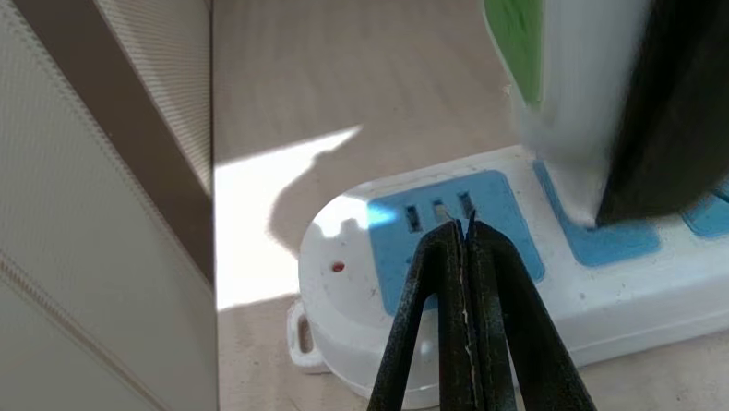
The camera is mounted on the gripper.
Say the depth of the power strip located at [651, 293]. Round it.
0.13 metres, roughly.

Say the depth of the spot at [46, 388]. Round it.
0.59 metres, roughly.

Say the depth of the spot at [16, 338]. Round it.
0.53 metres, roughly.

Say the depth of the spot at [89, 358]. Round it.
0.58 metres, roughly.

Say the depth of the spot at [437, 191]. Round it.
0.16 metres, roughly.

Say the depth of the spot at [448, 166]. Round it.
0.17 metres, roughly.

